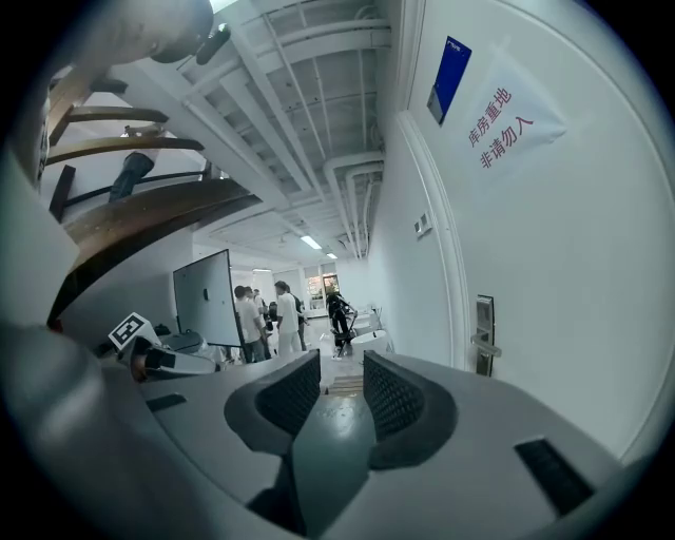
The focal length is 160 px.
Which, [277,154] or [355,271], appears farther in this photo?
[355,271]

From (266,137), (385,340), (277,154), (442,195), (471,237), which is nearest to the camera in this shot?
(471,237)

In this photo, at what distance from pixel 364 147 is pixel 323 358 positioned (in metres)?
3.52

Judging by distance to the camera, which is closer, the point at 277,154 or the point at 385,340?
the point at 277,154

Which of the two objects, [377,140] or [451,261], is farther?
[377,140]

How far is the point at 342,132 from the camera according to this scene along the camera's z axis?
1185 mm

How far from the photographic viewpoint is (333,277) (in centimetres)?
471.3

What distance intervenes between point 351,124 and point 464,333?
66.27 inches

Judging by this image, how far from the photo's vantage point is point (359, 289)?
4.60 metres

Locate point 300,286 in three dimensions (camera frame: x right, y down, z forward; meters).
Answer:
(-1.225, 0.446, 4.769)

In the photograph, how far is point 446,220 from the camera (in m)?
0.52

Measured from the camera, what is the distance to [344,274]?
465.0 cm

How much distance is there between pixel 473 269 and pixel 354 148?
1.61 meters

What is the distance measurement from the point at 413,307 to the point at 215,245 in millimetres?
3734

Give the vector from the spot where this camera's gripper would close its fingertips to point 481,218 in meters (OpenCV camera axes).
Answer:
(0.405, -0.202, 0.244)

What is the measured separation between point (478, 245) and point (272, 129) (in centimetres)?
129.1

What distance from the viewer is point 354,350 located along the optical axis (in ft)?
8.67

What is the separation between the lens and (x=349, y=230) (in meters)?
2.93

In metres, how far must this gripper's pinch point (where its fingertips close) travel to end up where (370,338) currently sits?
2.89

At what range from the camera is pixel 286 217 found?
2462mm

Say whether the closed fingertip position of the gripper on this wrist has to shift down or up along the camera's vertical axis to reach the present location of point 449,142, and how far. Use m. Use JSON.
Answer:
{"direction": "up", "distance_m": 0.472}

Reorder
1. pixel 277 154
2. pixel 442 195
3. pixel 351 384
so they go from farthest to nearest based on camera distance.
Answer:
1. pixel 351 384
2. pixel 277 154
3. pixel 442 195

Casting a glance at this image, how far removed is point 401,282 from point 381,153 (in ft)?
3.80

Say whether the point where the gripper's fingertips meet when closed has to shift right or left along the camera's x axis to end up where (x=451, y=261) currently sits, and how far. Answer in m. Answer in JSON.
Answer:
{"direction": "right", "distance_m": 0.430}

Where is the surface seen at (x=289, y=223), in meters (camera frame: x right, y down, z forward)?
(-0.861, -0.828, 2.576)

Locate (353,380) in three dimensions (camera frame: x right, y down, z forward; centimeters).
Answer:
(19.7, 157.2, 204.9)

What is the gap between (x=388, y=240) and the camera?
1778mm
